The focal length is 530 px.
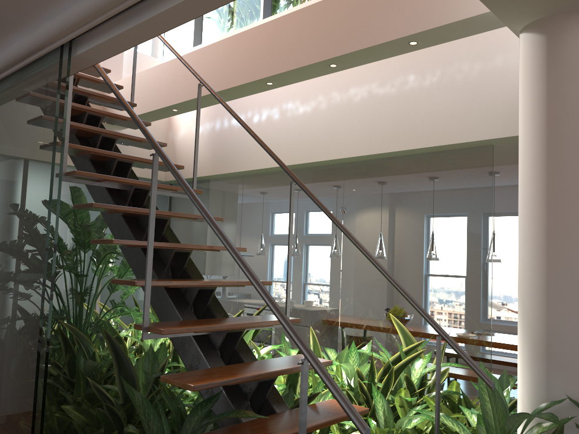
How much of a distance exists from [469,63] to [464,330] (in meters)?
1.74

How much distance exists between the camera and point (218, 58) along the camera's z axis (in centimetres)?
398

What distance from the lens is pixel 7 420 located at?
2184 mm

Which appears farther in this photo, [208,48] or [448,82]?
[208,48]

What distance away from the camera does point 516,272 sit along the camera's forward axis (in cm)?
777

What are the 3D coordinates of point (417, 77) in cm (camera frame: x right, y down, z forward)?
(89, -97, 368)

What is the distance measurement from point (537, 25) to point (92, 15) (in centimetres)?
187

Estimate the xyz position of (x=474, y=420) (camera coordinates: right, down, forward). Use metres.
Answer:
(0.94, 1.03, 2.66)

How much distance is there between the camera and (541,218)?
2.26 meters

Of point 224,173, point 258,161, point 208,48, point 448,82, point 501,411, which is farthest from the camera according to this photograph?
point 224,173

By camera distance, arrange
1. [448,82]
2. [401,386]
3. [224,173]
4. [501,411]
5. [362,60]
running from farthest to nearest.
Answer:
[224,173] → [448,82] → [362,60] → [401,386] → [501,411]

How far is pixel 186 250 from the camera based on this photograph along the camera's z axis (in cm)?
253

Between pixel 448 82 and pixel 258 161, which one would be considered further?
pixel 258 161

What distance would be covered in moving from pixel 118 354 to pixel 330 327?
199 centimetres

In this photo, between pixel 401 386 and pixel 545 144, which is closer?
pixel 545 144

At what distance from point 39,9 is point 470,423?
266 centimetres

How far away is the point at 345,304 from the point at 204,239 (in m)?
1.87

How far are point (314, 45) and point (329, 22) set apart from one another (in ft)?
0.55

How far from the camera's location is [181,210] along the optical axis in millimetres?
5667

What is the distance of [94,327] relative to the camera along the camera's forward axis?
11.5 feet

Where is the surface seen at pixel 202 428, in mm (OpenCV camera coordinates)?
(-330, 802, 1987)

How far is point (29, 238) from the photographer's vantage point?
7.21ft

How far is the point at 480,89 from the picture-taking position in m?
3.36
